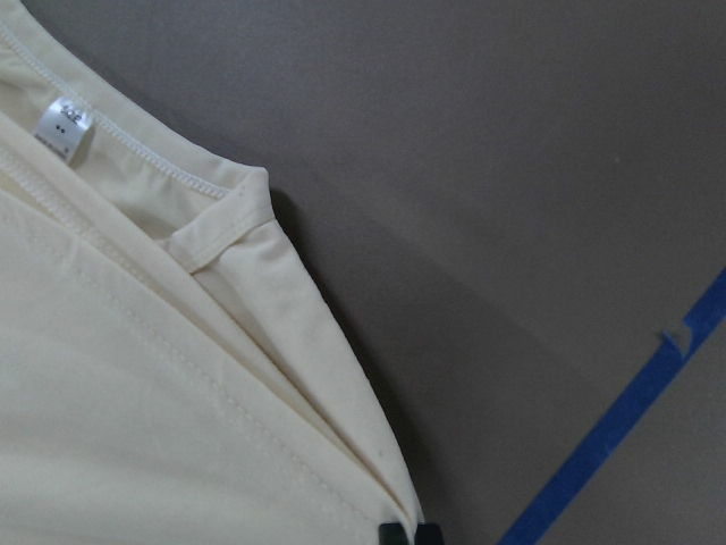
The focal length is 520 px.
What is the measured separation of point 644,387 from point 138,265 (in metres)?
0.19

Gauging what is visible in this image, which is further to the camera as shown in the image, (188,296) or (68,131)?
(68,131)

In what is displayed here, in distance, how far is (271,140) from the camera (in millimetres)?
206

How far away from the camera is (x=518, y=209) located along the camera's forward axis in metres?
0.19

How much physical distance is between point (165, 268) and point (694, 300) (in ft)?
0.62

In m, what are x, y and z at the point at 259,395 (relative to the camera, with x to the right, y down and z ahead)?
(-0.036, 0.043, 0.179)

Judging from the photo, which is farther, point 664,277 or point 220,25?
point 220,25

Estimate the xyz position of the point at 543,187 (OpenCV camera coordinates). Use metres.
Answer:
(0.065, -0.030, 0.191)

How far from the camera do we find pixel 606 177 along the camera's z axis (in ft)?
0.61

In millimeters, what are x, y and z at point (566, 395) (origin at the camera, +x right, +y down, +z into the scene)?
(72, 44, 186)

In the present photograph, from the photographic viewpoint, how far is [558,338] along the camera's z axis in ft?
0.61

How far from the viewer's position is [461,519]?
7.47 inches

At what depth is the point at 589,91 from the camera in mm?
190

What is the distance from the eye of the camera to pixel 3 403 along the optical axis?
7.96 inches

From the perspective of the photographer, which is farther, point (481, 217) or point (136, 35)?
point (136, 35)

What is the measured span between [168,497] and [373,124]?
6.13 inches

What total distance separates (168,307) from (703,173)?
7.68 inches

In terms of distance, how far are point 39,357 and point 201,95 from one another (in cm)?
11.9

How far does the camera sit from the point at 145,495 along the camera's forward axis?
0.19 m

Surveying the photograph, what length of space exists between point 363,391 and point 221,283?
67 millimetres

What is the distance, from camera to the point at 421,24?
0.20 m
